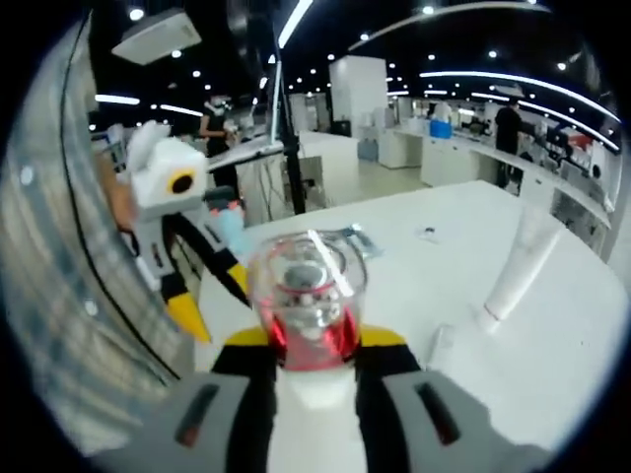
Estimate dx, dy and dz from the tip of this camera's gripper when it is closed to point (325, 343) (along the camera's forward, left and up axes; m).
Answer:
(-0.056, 0.008, 0.013)

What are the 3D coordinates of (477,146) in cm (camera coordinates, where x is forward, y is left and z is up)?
(205.6, -227.3, 124.4)

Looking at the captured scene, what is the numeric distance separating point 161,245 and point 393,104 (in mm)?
5989

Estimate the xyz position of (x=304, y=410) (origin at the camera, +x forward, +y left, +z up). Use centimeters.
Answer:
(16.3, 1.4, -19.1)

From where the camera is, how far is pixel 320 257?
0.075 m

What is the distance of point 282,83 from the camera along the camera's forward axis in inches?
22.29

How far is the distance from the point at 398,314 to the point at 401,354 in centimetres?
21.6

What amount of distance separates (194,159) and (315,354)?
6.87 inches

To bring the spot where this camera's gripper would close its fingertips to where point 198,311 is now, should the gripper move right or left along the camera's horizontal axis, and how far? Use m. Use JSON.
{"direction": "left", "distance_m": 0.112}

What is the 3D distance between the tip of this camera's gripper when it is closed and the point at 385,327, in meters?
0.163

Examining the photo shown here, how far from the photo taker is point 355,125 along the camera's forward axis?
13.046 feet

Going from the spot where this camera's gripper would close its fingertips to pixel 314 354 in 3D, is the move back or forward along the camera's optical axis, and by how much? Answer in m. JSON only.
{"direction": "back", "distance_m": 0.054}

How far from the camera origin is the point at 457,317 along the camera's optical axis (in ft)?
0.766

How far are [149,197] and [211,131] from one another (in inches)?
91.20

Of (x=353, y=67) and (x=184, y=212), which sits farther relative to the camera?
(x=353, y=67)

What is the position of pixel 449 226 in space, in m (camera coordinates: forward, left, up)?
(0.441, -0.331, 0.020)

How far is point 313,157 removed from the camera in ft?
6.144

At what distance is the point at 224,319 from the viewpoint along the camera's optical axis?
279mm

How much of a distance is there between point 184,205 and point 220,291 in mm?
208

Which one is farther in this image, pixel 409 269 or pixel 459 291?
pixel 409 269

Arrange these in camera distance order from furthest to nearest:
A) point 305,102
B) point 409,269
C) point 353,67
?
1. point 305,102
2. point 353,67
3. point 409,269

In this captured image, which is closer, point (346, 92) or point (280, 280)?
point (280, 280)

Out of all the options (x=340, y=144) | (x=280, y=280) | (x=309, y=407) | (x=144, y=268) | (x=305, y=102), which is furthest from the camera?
(x=305, y=102)

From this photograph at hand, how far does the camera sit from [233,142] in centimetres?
196.7

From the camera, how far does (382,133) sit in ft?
10.803

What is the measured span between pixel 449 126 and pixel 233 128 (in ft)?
9.182

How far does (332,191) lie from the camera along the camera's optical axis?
2073 millimetres
